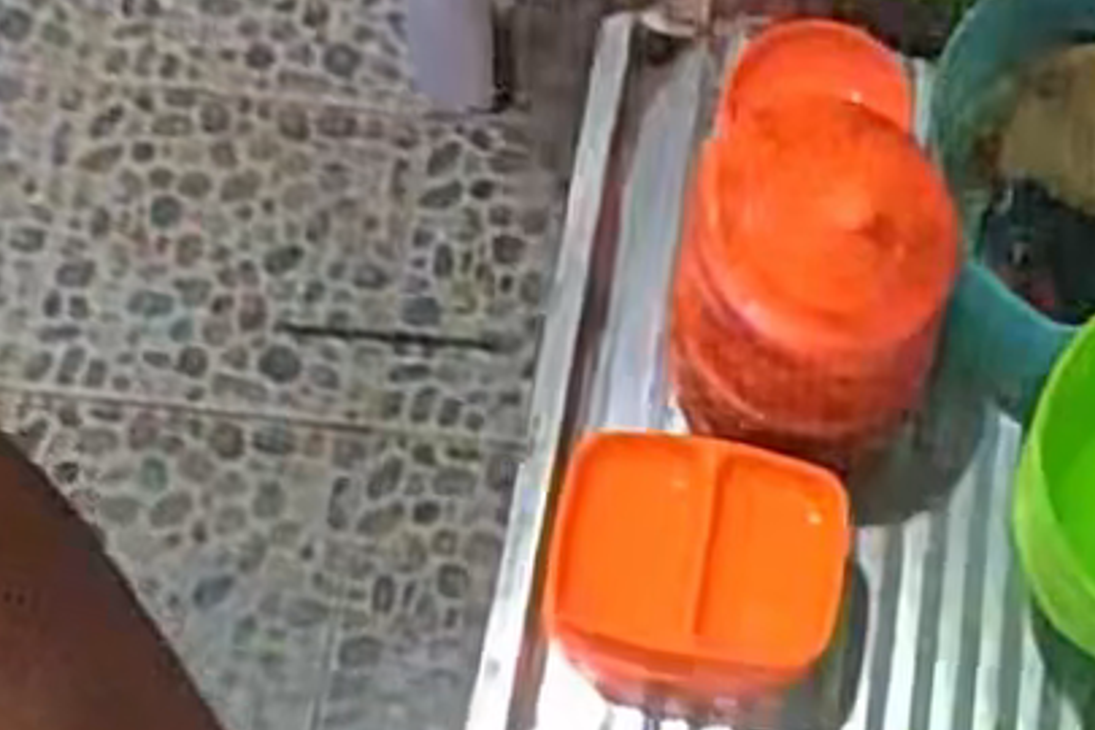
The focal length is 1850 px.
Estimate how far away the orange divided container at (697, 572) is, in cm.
61.5
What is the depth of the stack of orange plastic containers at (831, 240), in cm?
60.2
